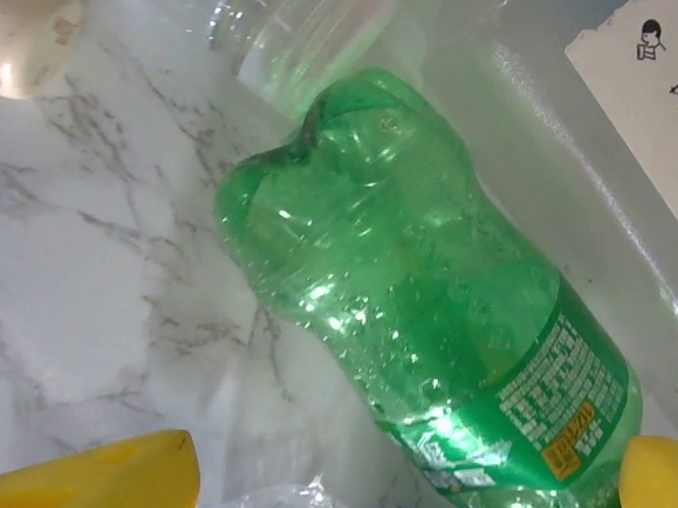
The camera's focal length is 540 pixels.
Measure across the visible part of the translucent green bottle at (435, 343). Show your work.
Actual size ≈ 5.4 cm
Endpoints: (368, 402), (541, 253)
Size in pixels = √((541 - 368)² + (402 - 253)²) = 228 px
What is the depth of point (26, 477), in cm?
7.3
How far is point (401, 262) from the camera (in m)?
0.115
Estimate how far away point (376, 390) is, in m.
0.126
